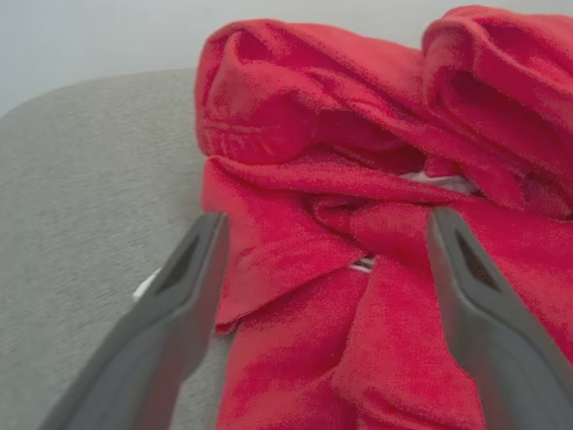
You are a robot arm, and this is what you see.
Is the spot at pixel (x=324, y=118) less than 4in away from where the picture was taken? Write 1 for yes and 0 for no. -> 0
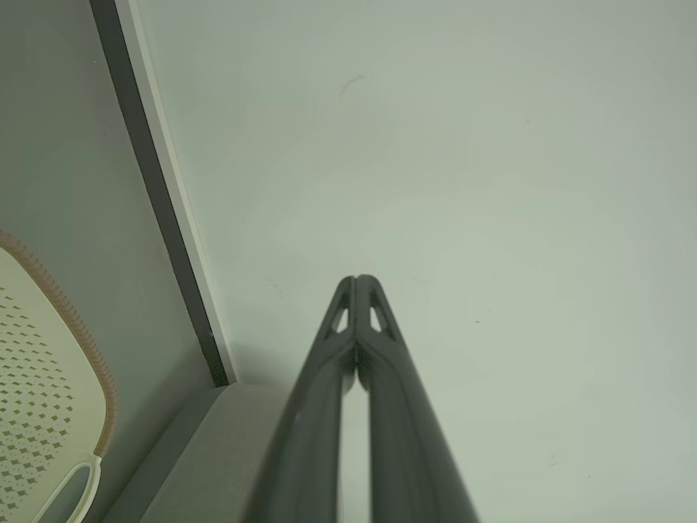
Is the spot at pixel (x=248, y=27) less than 9.3in away from where the picture was taken? Write 1 for yes and 0 for no. -> 0
